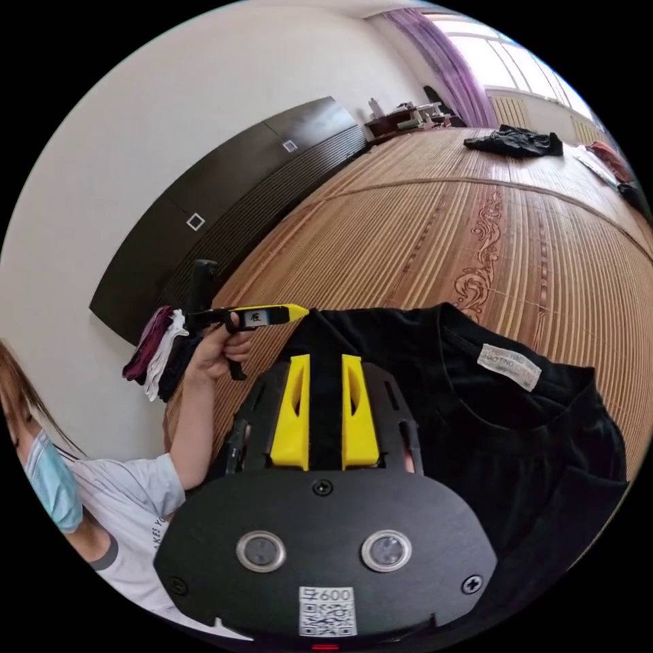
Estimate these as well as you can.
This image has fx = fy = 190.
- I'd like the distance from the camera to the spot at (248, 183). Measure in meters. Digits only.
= 1.37
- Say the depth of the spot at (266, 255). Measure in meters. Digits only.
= 1.08
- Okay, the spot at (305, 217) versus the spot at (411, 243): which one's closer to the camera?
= spot at (411, 243)
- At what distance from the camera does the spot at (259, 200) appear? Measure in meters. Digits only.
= 1.47
